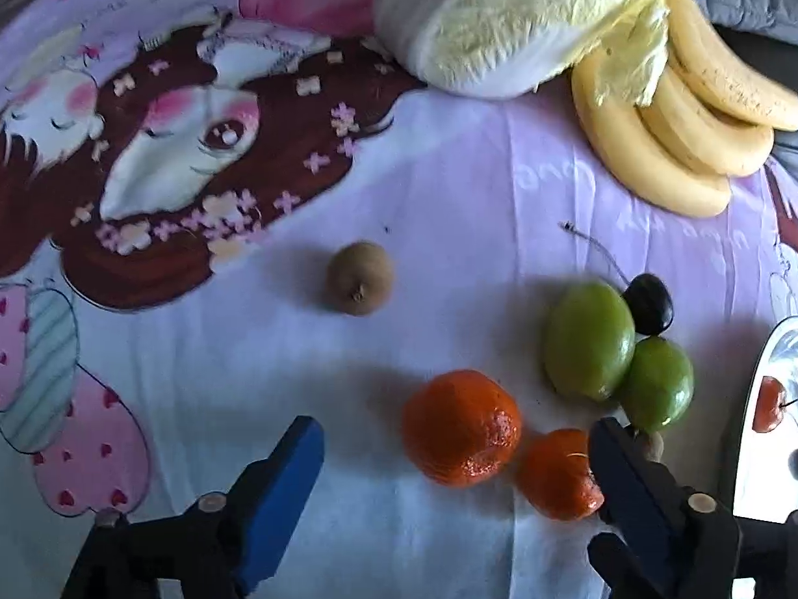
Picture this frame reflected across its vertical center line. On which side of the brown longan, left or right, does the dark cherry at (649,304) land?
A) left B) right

A

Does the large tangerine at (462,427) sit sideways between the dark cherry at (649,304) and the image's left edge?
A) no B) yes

B

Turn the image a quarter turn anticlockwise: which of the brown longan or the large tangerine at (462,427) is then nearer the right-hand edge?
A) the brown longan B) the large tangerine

B

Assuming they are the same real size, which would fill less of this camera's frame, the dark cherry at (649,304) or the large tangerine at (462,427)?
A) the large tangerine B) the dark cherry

B

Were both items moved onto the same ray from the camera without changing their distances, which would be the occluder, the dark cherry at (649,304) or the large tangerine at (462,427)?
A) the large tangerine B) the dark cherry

A

